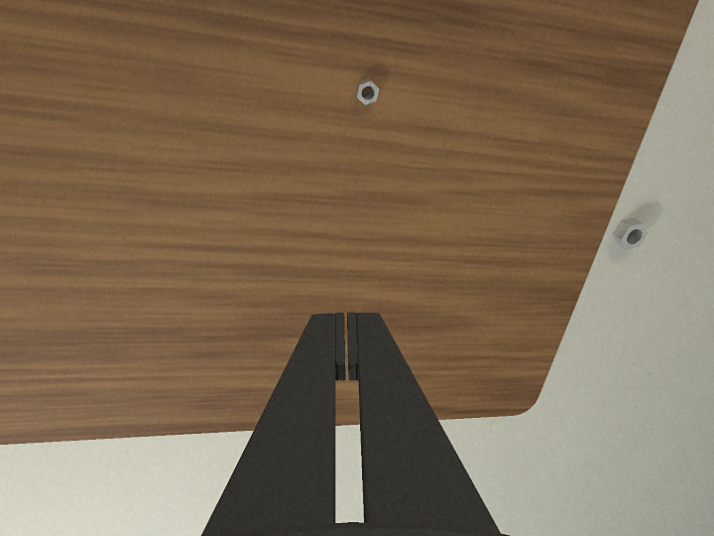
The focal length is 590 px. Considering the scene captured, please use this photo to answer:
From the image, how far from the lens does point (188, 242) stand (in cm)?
28.7

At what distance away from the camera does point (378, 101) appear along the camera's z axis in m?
0.28

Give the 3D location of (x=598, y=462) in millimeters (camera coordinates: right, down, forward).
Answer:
(194, 156, 471)

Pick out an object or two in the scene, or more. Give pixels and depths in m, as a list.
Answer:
- nut (373, 92): 0.271 m

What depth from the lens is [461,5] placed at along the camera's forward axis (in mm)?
266

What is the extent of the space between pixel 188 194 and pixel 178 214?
12mm

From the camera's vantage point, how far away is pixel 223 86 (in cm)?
25.6

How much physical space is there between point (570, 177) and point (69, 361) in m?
0.29

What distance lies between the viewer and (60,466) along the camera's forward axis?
334 millimetres

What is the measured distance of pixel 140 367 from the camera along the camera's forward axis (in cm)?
31.5

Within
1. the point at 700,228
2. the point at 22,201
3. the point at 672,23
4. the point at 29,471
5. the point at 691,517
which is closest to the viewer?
the point at 22,201

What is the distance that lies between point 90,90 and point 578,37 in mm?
227

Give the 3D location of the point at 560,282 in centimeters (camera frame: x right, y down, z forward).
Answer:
(12.6, 0.9, 36.4)

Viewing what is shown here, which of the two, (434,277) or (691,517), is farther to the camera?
(691,517)

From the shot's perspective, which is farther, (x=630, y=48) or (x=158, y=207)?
(x=630, y=48)

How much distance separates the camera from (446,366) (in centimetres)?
37.4

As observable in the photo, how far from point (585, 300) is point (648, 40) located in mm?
158

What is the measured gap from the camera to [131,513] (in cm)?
36.6
